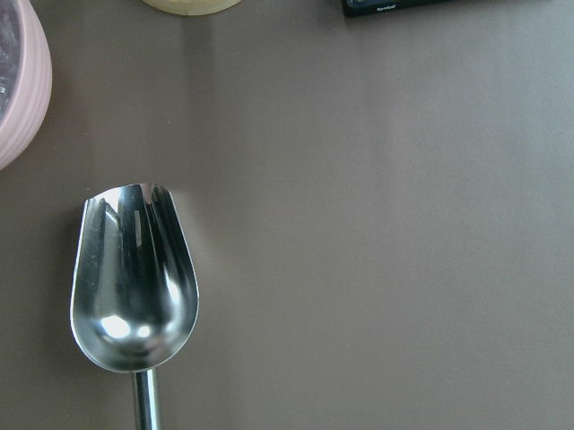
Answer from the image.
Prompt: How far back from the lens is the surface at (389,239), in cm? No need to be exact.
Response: Around 35 cm.

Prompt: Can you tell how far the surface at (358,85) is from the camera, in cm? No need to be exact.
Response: That's 35 cm.

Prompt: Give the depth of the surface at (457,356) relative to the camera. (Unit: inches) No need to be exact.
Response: Close to 14 in.

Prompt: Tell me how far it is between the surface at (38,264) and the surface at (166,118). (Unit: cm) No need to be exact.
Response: About 16 cm.

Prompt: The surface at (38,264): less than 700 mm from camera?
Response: yes

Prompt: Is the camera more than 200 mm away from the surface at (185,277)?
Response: yes

